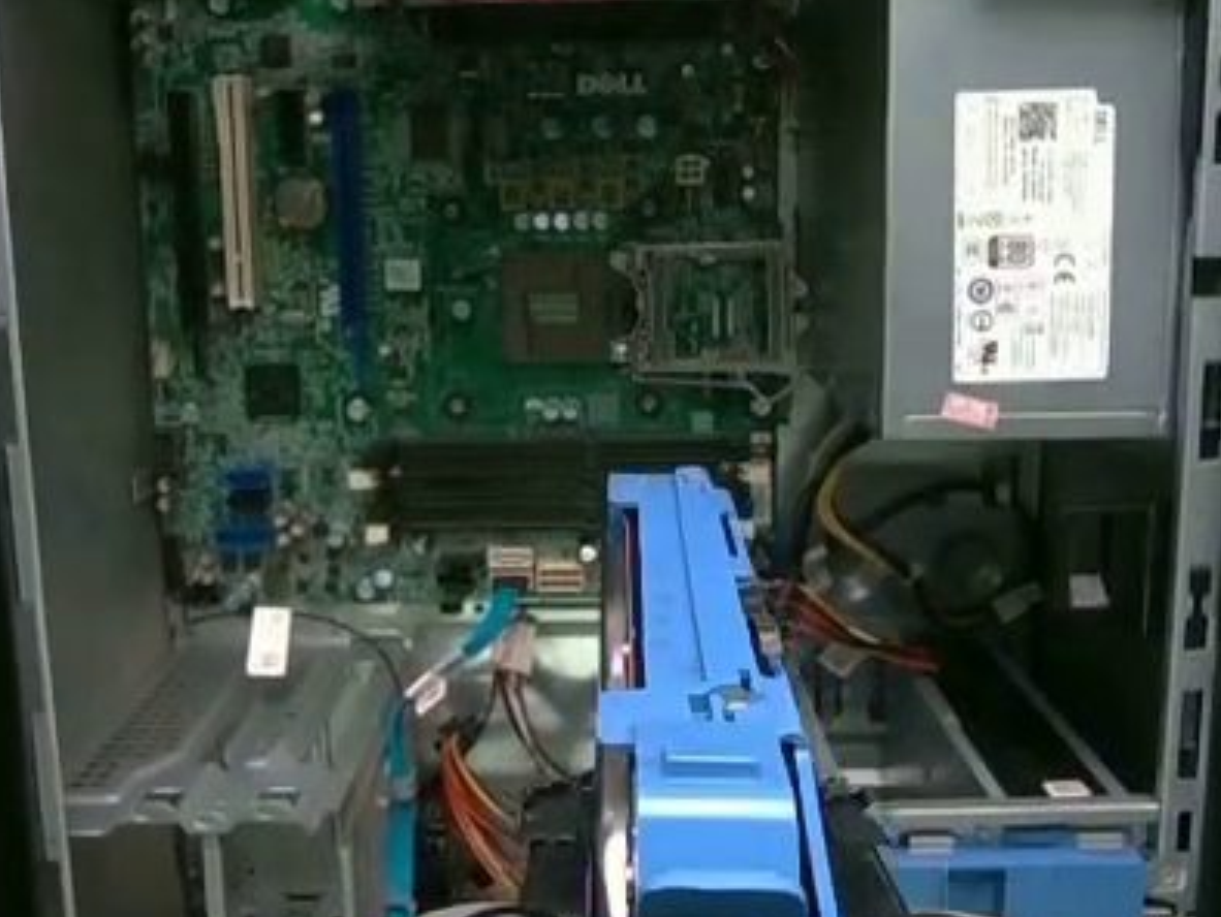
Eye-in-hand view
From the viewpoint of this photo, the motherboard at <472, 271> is 46.9 cm away.
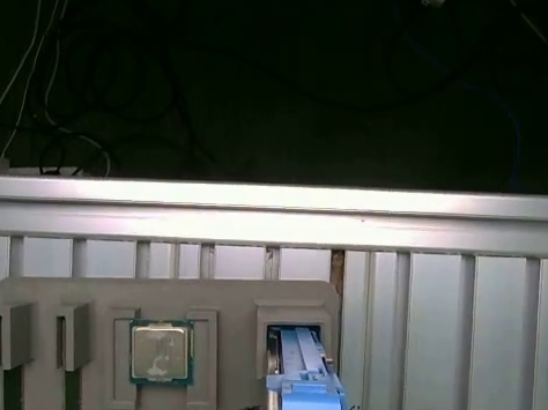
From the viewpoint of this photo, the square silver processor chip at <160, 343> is 26.0 cm away.
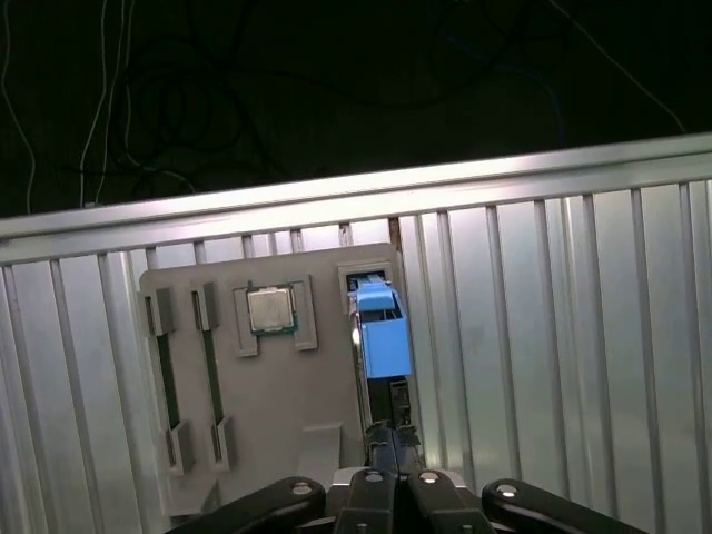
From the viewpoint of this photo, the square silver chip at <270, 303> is 33.8 cm away.
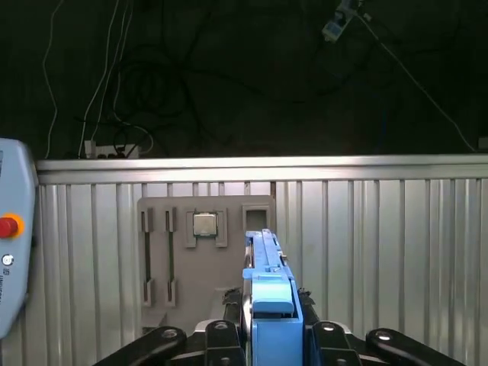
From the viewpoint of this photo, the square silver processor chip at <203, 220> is 44.5 cm away.
